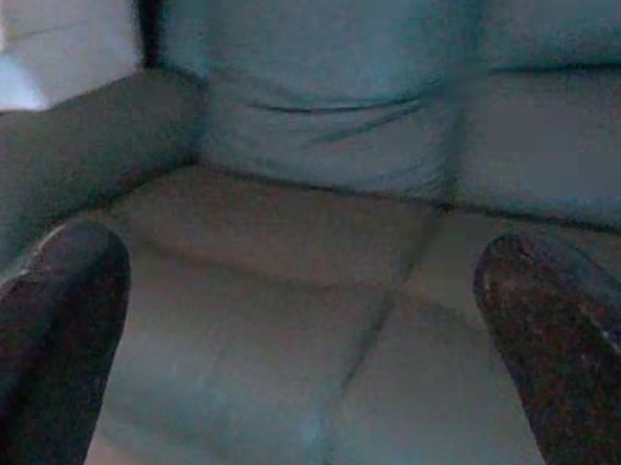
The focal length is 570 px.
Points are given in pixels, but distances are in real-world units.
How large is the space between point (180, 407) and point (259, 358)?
0.411 ft

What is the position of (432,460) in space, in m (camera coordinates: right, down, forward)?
(0.120, 0.226, 0.577)

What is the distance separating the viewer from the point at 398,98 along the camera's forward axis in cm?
95.2

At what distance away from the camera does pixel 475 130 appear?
0.942 metres

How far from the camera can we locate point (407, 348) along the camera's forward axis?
673mm

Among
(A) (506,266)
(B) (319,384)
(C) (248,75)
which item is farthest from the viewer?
(C) (248,75)

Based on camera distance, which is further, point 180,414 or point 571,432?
point 180,414

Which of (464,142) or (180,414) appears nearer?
(180,414)

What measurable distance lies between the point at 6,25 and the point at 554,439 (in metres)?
1.010

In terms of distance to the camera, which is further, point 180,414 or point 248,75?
point 248,75

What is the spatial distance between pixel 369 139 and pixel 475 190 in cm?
19.3

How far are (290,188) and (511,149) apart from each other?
369 millimetres

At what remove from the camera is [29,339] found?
6.3 centimetres

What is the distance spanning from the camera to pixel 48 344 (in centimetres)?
6.5

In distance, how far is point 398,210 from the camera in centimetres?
93.6

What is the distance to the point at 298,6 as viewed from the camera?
0.965 metres

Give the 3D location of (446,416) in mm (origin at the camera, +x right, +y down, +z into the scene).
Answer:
(138, 188, 595)

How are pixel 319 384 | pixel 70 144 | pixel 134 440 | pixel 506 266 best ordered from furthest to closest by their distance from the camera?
pixel 70 144 > pixel 134 440 > pixel 319 384 > pixel 506 266

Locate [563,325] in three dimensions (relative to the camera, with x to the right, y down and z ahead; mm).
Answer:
(34, 12, 79)

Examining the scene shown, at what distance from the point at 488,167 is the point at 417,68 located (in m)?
0.198

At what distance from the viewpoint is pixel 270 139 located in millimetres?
1032

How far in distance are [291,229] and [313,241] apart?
49 millimetres

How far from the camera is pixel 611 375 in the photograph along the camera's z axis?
0.229 ft
